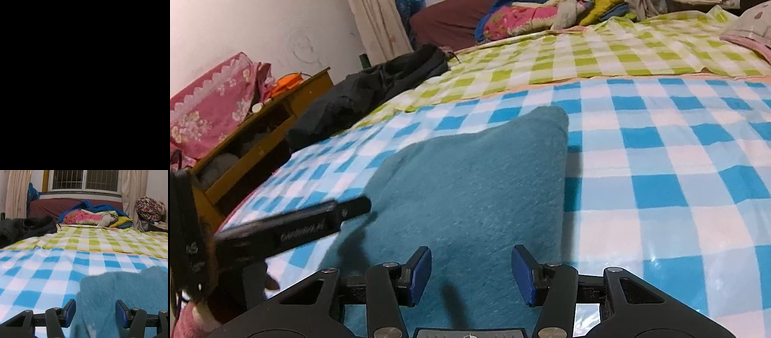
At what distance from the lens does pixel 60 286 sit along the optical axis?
1.013ft

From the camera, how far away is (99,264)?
0.45 m

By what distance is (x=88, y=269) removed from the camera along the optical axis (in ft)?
1.32

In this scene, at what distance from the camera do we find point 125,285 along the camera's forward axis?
207 mm

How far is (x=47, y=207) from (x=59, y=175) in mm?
761

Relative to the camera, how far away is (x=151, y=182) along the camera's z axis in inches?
75.44

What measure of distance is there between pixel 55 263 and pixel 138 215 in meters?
1.89

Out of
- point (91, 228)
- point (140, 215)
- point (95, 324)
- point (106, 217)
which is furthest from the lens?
point (140, 215)

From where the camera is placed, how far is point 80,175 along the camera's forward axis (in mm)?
2102

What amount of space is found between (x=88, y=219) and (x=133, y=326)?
5.529 feet

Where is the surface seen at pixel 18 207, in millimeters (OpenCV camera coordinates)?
(-1094, -802, 1894)

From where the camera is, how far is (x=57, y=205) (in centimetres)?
198.2

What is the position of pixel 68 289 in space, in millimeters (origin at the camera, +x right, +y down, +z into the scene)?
(-37, 82, 295)

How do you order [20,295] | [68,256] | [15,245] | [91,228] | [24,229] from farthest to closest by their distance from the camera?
[91,228] > [24,229] > [15,245] > [68,256] > [20,295]

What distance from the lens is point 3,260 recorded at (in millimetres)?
458

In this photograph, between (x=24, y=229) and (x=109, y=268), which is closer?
(x=109, y=268)

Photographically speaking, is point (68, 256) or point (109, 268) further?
point (68, 256)

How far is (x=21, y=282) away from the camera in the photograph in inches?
12.34

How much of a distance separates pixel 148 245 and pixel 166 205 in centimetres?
162.9

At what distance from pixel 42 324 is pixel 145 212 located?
2.03 m

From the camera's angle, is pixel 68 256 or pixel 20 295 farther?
pixel 68 256

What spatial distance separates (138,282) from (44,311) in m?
0.18

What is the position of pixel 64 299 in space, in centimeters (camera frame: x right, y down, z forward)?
(-4.2, 9.5, 26.0)
